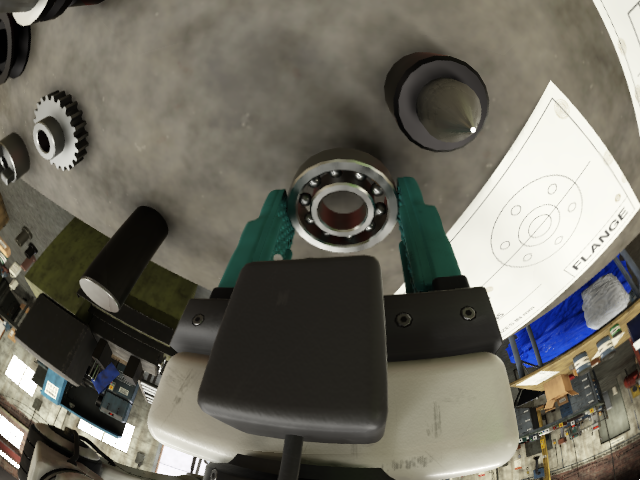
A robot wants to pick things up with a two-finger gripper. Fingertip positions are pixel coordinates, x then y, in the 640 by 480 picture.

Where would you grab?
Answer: [[47, 86], [79, 171]]

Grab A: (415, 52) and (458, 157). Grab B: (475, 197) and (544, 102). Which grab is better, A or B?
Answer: A

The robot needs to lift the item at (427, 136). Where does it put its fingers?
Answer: [[414, 148], [476, 65]]

